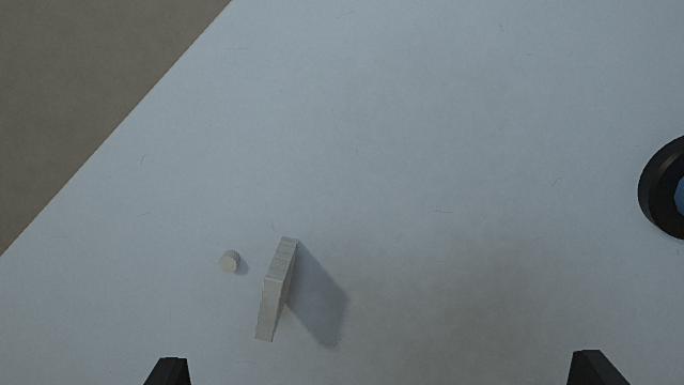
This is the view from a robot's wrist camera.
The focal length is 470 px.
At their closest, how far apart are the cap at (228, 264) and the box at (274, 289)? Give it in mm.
35
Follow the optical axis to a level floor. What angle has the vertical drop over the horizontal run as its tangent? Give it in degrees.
70
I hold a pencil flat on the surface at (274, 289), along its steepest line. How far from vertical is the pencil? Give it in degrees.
90
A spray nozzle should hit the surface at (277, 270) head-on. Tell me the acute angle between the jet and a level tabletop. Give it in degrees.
0
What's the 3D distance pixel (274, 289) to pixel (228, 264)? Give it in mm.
87
